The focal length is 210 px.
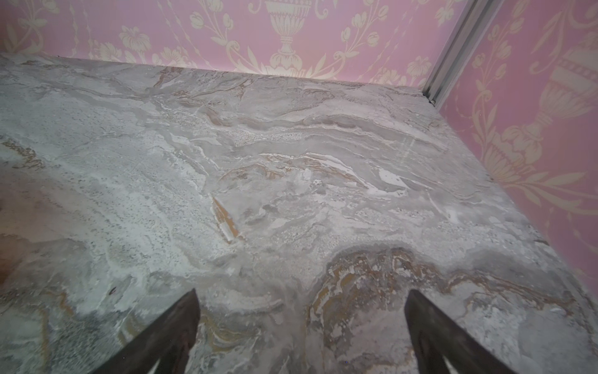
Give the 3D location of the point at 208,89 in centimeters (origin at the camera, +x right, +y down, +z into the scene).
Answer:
(-14.7, -14.1, 33.9)

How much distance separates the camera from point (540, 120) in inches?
11.13

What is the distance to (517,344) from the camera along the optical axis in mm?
149

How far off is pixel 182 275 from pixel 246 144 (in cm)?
15.2

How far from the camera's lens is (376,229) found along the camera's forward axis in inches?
7.88

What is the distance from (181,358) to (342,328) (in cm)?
10.2

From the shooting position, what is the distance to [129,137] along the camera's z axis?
250 mm

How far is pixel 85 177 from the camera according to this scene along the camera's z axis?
0.206 metres

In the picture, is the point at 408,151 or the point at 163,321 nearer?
the point at 163,321

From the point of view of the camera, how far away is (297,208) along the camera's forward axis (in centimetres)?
20.7

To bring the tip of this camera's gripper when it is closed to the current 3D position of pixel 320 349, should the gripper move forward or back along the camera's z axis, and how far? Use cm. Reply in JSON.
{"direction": "forward", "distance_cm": 4.2}

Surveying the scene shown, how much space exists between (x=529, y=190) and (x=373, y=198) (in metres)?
0.250

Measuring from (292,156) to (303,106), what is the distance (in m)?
0.116

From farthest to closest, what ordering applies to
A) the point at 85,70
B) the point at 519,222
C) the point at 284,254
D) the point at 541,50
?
1. the point at 85,70
2. the point at 541,50
3. the point at 519,222
4. the point at 284,254

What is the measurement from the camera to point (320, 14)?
14.58 inches

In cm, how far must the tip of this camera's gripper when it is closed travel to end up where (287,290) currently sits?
6.8

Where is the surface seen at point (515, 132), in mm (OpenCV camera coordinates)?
(322, -70, 312)

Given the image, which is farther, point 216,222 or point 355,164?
point 355,164

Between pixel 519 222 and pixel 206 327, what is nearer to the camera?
pixel 206 327

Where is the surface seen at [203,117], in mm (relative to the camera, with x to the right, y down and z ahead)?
(-132, -84, 289)

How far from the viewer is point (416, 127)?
326 mm

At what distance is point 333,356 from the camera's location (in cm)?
13.5

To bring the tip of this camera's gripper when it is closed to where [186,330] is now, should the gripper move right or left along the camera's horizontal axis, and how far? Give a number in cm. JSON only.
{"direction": "left", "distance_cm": 4.8}

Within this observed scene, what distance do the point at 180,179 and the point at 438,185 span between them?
28.8 centimetres

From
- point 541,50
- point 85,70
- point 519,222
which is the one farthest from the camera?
point 85,70

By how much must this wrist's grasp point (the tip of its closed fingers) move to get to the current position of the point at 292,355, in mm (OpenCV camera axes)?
(-5, 51, 38)

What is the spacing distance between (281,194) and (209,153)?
0.331ft
